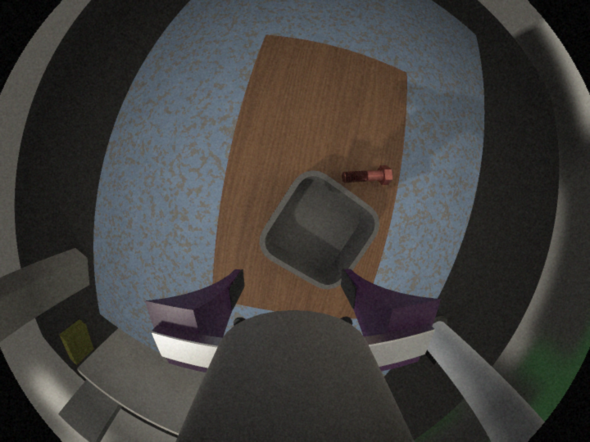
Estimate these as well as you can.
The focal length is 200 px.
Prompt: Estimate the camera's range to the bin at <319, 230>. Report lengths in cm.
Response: 28.0

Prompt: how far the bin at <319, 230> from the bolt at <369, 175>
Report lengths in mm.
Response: 105

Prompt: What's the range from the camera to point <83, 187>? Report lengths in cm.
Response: 93.2

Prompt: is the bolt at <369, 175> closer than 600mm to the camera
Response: yes

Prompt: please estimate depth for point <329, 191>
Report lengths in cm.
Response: 27.3

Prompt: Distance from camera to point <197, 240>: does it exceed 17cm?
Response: yes

